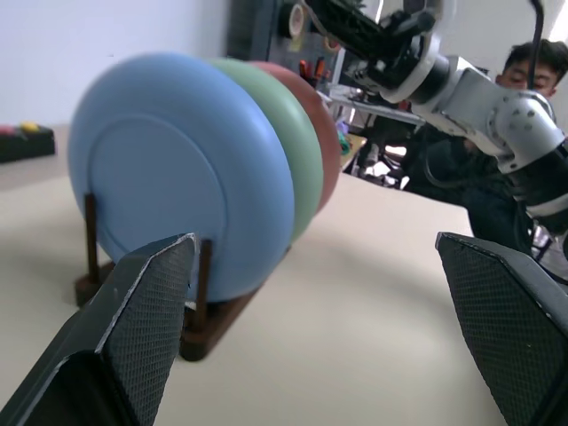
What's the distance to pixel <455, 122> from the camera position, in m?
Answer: approx. 0.324 metres
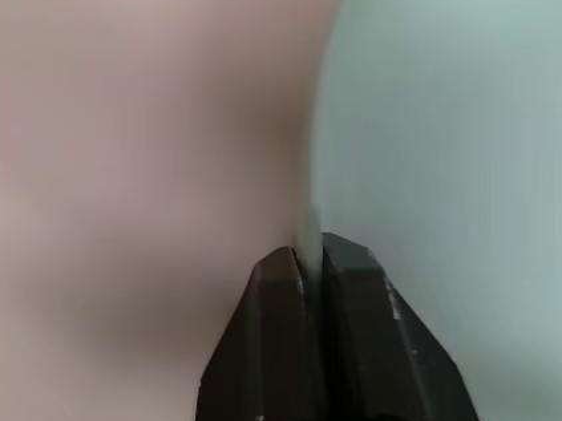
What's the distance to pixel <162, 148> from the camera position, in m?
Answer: approx. 0.133 metres
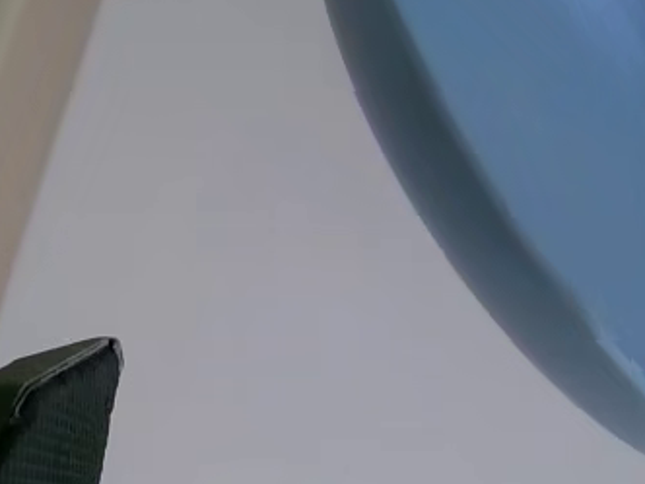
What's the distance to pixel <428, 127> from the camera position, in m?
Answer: approx. 0.111 metres
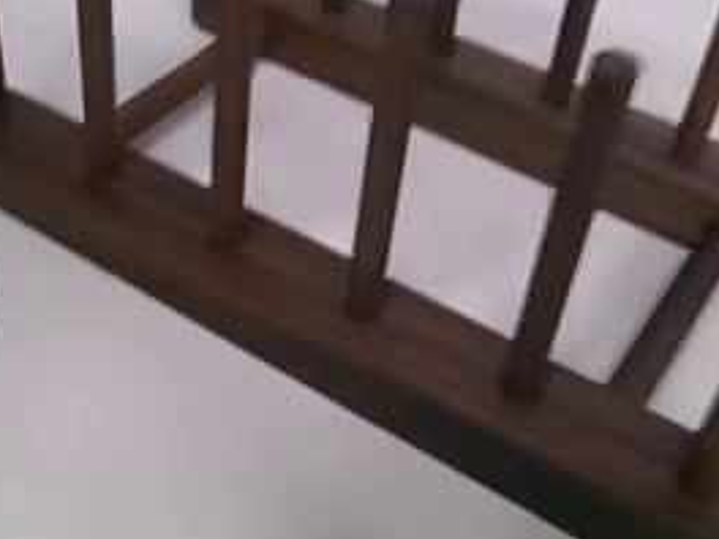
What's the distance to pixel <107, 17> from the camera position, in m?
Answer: approx. 0.245 metres
